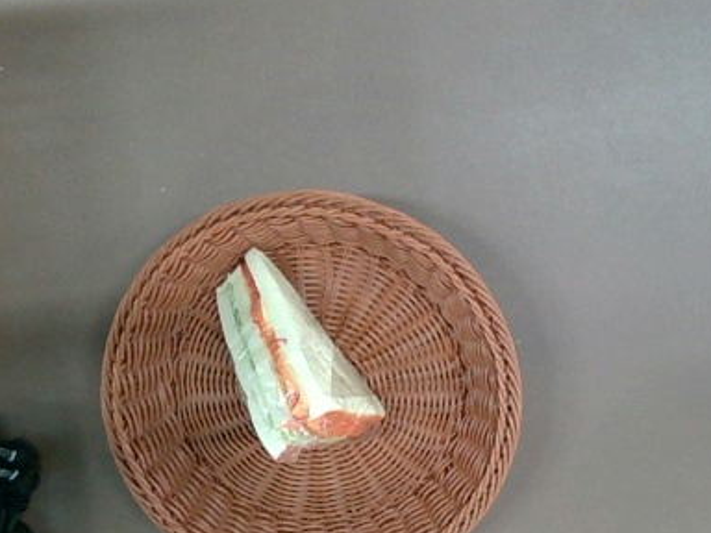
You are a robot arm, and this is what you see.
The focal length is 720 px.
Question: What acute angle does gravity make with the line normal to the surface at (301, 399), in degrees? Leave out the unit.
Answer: 38

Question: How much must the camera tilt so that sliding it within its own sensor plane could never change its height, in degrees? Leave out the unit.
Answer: 8

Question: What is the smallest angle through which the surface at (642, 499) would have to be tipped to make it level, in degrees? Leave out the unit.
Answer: 0

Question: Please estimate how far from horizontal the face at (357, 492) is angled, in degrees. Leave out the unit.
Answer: 4

